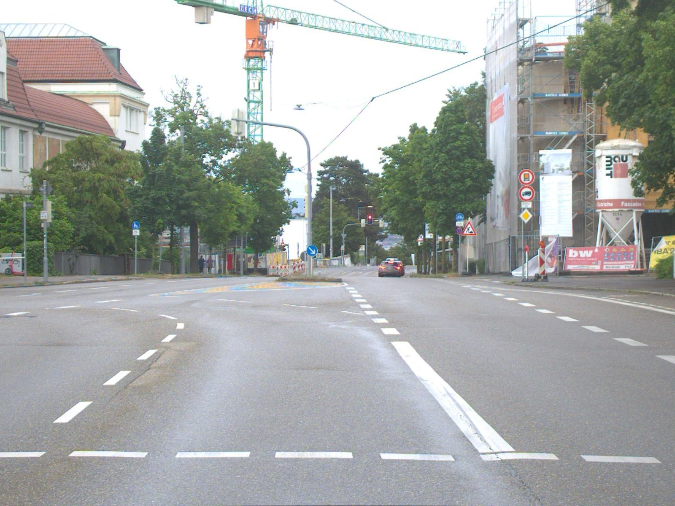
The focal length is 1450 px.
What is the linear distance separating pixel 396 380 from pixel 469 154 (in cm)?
6117

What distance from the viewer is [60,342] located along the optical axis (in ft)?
67.1

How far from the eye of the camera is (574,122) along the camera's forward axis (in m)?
76.7

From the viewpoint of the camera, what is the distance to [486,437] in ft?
36.1

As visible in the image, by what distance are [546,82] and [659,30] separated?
1318 inches

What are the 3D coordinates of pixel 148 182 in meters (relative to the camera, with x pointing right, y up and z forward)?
(-10.22, 3.79, 78.11)

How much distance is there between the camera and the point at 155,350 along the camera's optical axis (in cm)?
1900

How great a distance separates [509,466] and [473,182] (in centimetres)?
6653

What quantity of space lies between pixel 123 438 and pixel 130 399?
2.58 metres

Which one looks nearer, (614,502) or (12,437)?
(614,502)

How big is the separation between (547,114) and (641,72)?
29098 mm

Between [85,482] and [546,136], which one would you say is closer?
[85,482]

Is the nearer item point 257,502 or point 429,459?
point 257,502

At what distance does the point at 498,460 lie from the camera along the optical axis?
991 centimetres

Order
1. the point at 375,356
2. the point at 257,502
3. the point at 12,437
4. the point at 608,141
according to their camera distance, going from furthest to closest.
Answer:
the point at 608,141
the point at 375,356
the point at 12,437
the point at 257,502

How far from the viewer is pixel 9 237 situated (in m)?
67.4

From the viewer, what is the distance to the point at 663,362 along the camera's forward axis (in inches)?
720

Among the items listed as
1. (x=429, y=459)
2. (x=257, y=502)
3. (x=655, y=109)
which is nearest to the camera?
(x=257, y=502)

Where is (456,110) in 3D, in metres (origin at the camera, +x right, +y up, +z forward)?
(6.34, 7.58, 77.29)

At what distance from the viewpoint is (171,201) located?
77759 millimetres

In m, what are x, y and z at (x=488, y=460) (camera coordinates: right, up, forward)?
(1.03, -1.40, 9.86)

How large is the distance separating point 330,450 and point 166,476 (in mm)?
1616

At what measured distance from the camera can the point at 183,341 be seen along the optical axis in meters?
20.6
